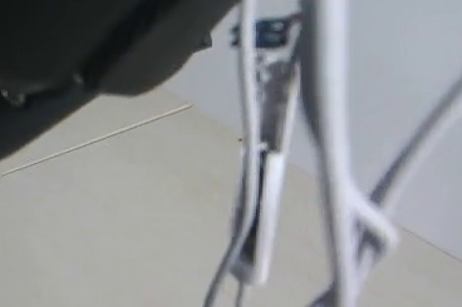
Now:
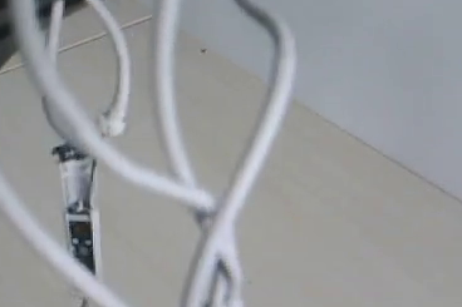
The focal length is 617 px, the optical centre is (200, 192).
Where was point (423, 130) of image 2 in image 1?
out of view
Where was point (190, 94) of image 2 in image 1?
[228, 181]
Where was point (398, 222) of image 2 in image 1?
out of view
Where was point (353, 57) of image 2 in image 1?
[401, 145]
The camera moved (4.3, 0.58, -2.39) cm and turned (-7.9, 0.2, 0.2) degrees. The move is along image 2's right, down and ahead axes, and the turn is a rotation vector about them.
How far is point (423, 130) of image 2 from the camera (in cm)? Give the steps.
Match in image 1: out of view, so can't triangulate
Depth ≈ 60.7 cm
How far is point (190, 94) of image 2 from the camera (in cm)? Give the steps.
Match in image 1: (228, 181)
Lens distortion: small
Without the rotation = (228, 181) rotated by (7.9, -0.2, -0.2) degrees = (226, 95)
Shift in x = 226 - 190 = 36 px
Pixels from centre = 226 - 200 = 26 px
Depth = (focal length · move right - pixels from centre · move ahead) / shift = (617 · 4.3 - 26 · (-2.39)) / 36 = (2653.1 - (-62.14)) / 36 = 2715.24 / 36 = 75.4 cm
